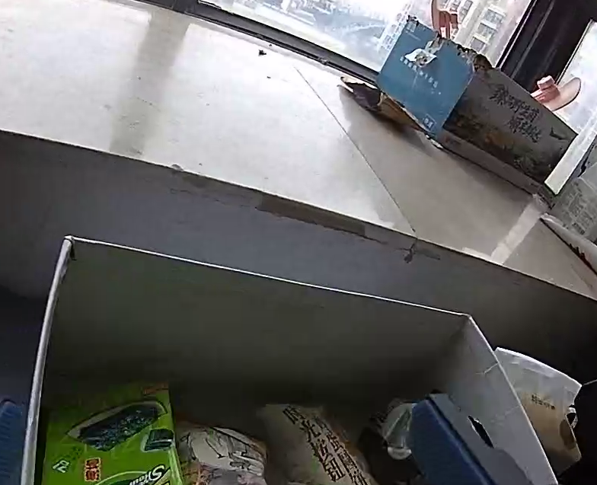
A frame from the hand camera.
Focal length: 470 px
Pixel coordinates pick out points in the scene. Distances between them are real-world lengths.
The direct distance between the spot at pixel x=206, y=311 and the spot at pixel x=546, y=140 works out to 74.9 cm.
The spot at pixel x=206, y=311 sits 25.9 cm from the camera.
Between the spot at pixel x=142, y=272 and the spot at pixel x=546, y=140, the object deeper in the scene is the spot at pixel x=546, y=140.
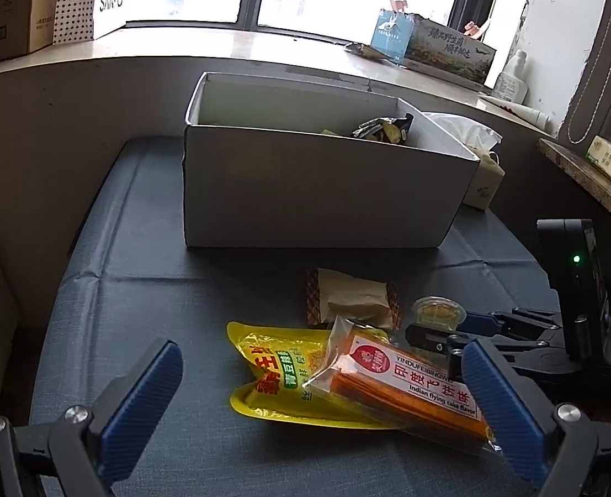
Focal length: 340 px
The direct distance between the spot at pixel x=51, y=354 and the spot at pixel x=529, y=40 works out to 117.1 cm.
The spot at pixel x=529, y=40 sits 67.8 cm from the camera.
Between the spot at pixel x=334, y=216 and the spot at pixel x=51, y=354, the object deeper in the scene is the spot at pixel x=334, y=216.
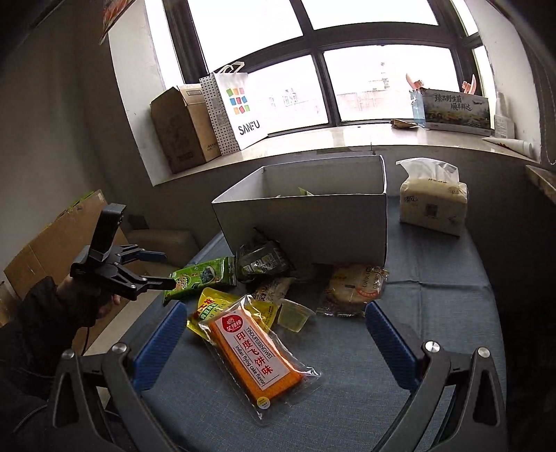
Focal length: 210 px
The direct distance between the spot at pixel x=434, y=248 and the spot at pixel x=99, y=201 works out to 109.2 cm.
The spot at pixel x=267, y=421 sits 16.0 cm from the camera.
Between the spot at pixel x=246, y=365 and the spot at pixel x=99, y=201, the object deeper in the scene is the spot at pixel x=99, y=201.
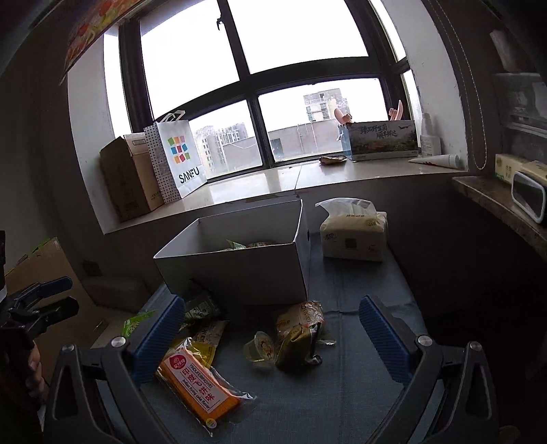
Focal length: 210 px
The direct distance between the spot at pixel x=225, y=113 and the spot at pixel x=268, y=155 works out to 35.2 cm.
The spot at pixel x=250, y=75 sits 85.2 cm from the camera.
